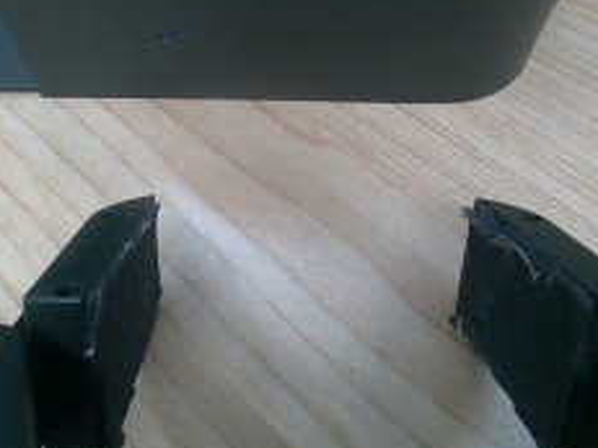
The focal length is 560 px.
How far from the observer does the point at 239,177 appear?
122mm

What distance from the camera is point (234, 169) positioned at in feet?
0.402

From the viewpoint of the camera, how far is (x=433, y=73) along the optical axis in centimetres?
12.5

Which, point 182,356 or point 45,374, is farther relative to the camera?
point 182,356

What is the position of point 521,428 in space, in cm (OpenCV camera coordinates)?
(3.8, 3.6, 10.1)

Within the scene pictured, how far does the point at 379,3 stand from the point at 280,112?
34 millimetres

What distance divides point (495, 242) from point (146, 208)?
5.2cm

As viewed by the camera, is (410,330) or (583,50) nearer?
(410,330)

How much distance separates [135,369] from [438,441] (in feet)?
0.177

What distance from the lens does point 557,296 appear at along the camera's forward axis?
69mm

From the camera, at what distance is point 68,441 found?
0.209ft

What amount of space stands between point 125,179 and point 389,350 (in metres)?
0.065

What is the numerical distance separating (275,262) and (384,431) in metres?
0.037

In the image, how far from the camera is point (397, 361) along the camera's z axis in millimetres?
105

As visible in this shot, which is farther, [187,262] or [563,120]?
[563,120]

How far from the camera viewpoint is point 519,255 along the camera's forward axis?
0.077 metres

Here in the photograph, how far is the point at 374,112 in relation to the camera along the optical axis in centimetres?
13.2

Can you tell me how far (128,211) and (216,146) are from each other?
1.78 inches

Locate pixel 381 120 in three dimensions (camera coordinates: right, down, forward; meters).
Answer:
(0.019, -0.024, 0.131)

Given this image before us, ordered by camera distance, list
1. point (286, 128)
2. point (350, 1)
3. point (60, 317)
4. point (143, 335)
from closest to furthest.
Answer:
point (60, 317) < point (143, 335) < point (350, 1) < point (286, 128)

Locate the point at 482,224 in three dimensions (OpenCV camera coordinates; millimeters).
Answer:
(27, 0, 86)

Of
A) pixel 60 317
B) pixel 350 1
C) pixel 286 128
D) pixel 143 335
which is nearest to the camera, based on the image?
pixel 60 317

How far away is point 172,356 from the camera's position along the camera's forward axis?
10.3cm
